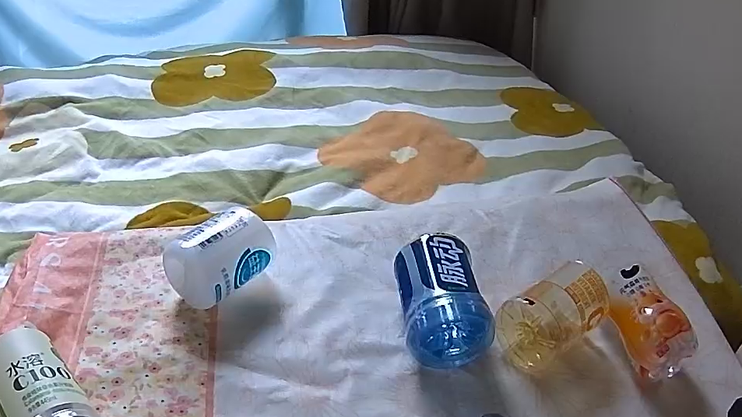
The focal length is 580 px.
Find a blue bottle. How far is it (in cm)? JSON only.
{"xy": [450, 326], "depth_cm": 38.7}
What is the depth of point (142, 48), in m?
1.525
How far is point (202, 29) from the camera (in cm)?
152.3
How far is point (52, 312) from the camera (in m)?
0.460
